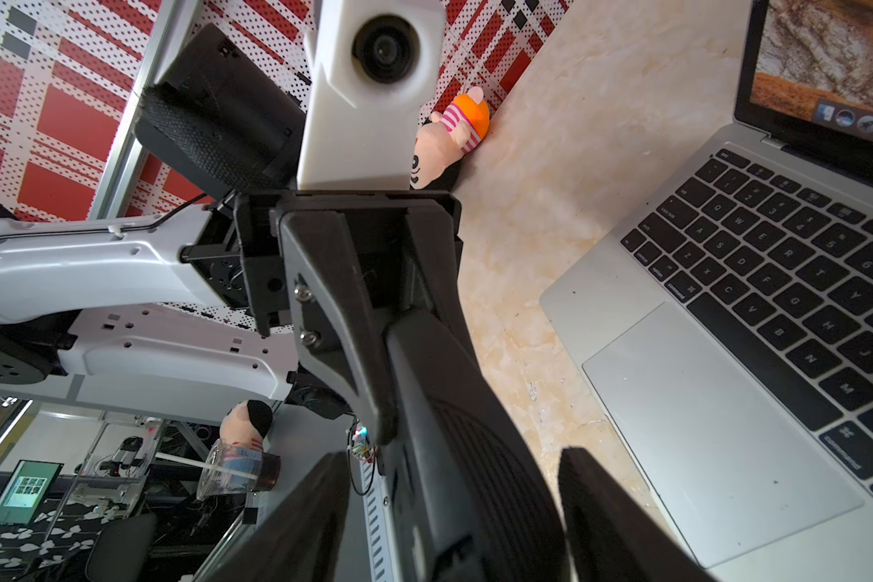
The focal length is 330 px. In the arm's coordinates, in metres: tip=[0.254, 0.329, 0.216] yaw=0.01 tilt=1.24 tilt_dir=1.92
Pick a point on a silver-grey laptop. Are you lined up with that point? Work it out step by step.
Silver-grey laptop: pixel (735, 314)
Spot straight below the gripper: (667, 520)
Gap right in the picture ~ 0.081 m
Gap up in the picture ~ 0.105 m
Picture right, in the arm's axes = (cos(yaw), sin(yaw)) = (cos(0.01), sin(0.01)) = (1.000, 0.010)
Picture up, in the arm's axes = (-sin(yaw), cos(yaw)) = (-0.010, 1.000)
Move = gap right * picture right + gap up * picture up = 0.081 * (1.000, 0.010) + 0.105 * (-0.010, 1.000) = (0.080, 0.106) m
New position = tip + move = (0.254, 0.329) + (0.080, 0.106) = (0.334, 0.435) m
Length of the move = sqrt(0.080**2 + 0.106**2) = 0.133 m
Lined up (within 0.02 m)? 0.133 >= 0.02, so no
